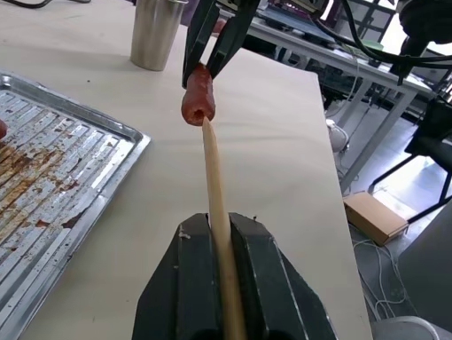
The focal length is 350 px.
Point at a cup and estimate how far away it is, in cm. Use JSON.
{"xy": [159, 11], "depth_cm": 40.4}
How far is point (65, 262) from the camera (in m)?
0.16
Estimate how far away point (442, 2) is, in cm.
28.6
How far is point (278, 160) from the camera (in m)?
0.35
